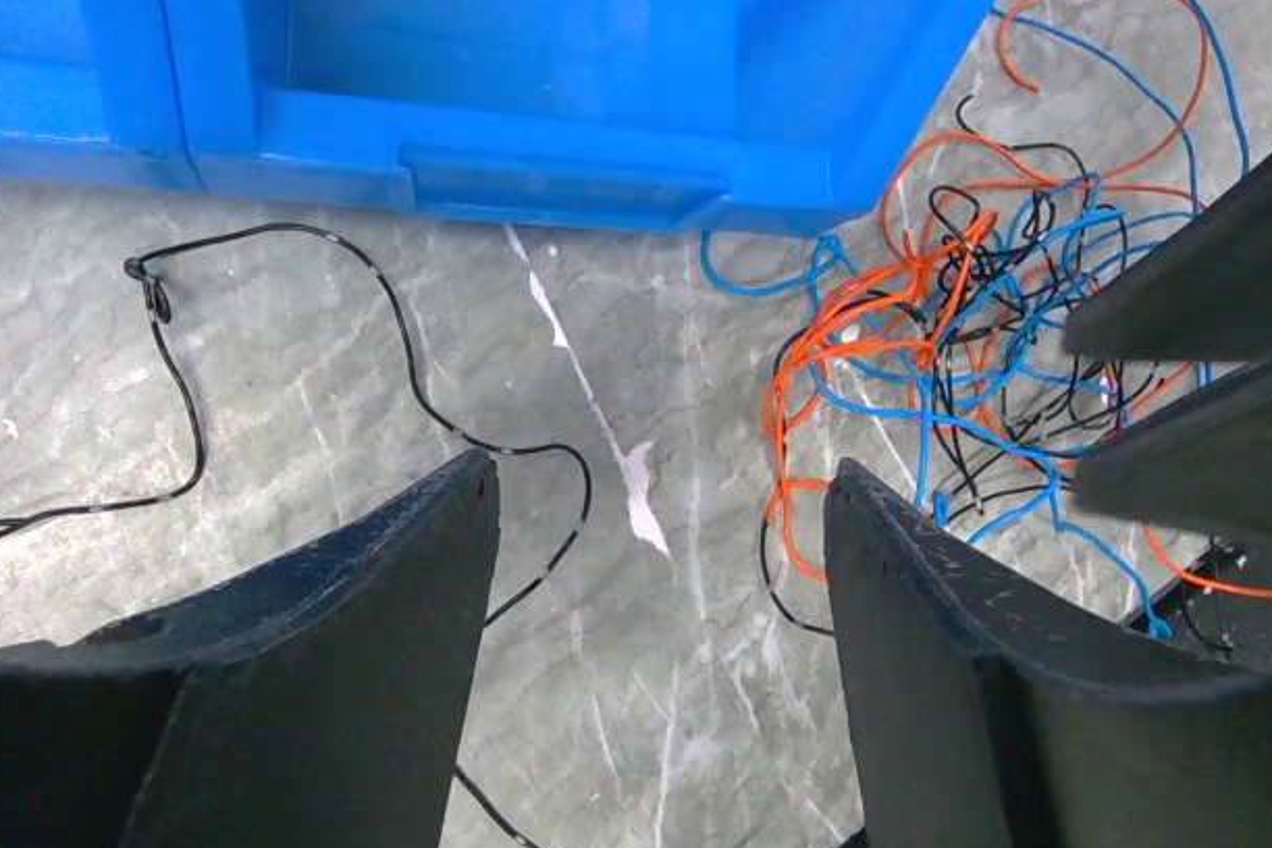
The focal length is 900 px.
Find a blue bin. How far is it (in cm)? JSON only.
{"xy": [574, 44], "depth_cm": 25.7}
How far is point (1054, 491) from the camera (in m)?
0.31
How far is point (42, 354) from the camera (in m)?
0.20
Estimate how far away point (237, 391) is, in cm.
21.9
